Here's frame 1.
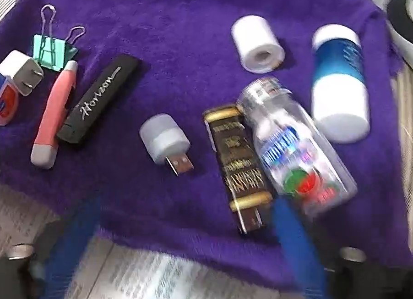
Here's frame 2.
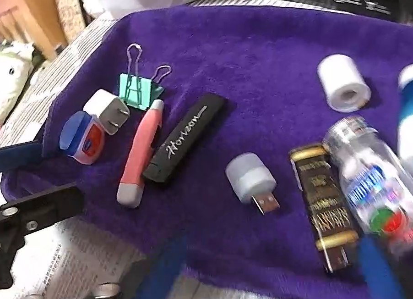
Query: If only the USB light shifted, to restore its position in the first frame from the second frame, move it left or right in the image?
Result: Left
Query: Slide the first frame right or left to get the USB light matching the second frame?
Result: Right
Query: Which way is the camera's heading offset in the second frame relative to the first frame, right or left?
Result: Left
